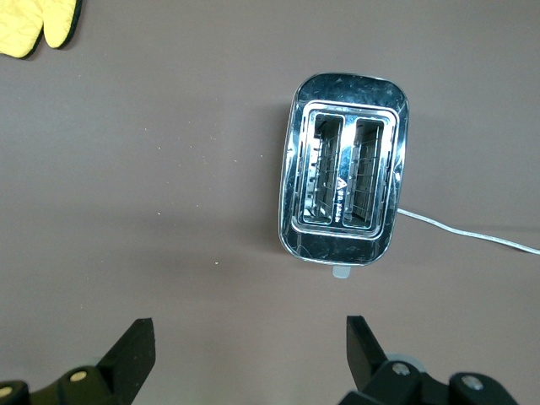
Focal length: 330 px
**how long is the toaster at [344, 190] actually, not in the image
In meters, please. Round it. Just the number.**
0.24

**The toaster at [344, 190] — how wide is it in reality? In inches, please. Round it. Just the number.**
6

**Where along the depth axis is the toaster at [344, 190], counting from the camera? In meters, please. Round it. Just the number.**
0.42

